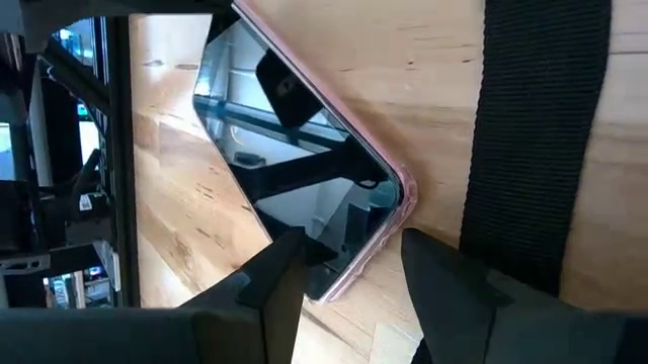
Prompt: the fingertips are the origin. camera axes are x right, y down, z forward. where is the phone, in mm?
Response: -12, -20, 23

